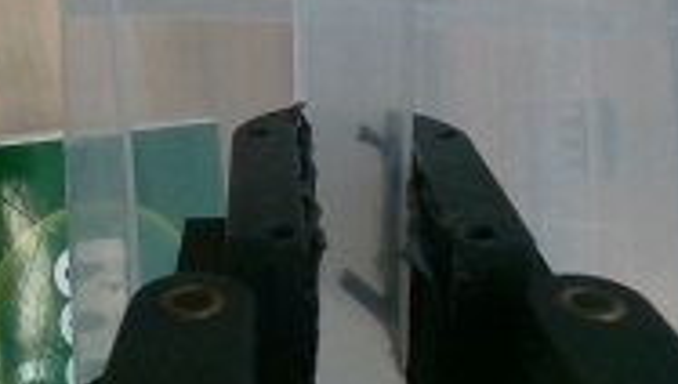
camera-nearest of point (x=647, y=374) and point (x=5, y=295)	point (x=647, y=374)
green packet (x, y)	(x=34, y=251)
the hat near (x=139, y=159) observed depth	no hat in this image
